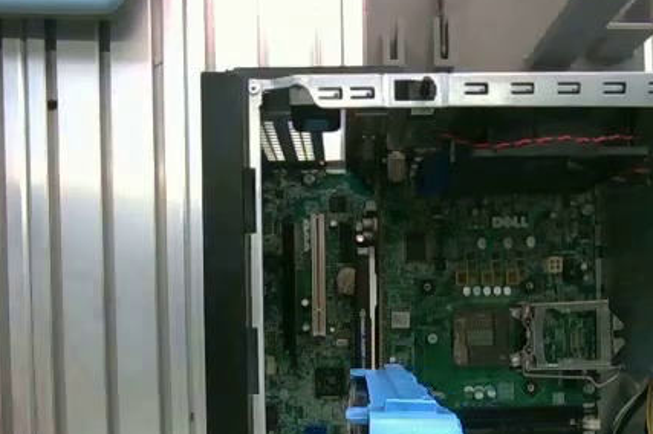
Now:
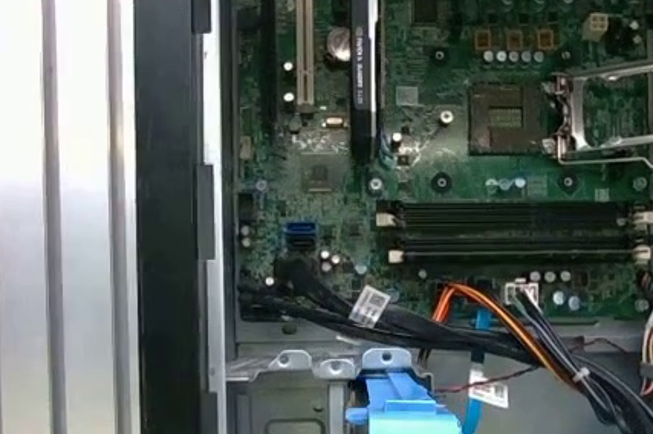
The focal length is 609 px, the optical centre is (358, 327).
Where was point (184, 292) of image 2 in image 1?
out of view
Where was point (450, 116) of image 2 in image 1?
[435, 338]
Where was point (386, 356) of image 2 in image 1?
out of view
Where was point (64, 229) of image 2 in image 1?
[122, 420]
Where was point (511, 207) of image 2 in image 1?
[484, 411]
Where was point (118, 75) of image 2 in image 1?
[165, 294]
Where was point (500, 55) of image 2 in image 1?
[476, 290]
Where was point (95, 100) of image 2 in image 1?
[146, 314]
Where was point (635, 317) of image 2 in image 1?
out of view
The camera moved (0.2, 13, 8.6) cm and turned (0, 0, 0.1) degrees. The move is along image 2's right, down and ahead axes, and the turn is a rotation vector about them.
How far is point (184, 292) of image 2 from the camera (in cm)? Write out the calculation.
Match in image 1: out of view, so can't triangulate
Depth ≈ 19.7 cm
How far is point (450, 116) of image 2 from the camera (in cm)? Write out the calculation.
Match in image 1: (435, 338)
Lens distortion: small
Without the rotation = (435, 338) rotated by (0, 0, -0.1) degrees = (435, 338)
Shift in y = 338 - 116 = 222 px
Pixels from centre = 338 - 327 = 11 px
Depth = (focal length × move down - pixels from centre × move ahead) / shift = (609 × 13 - 11 × 8.6) / 222 = (7917 - 94.6) / 222 = 7822.4 / 222 = 35.2 cm
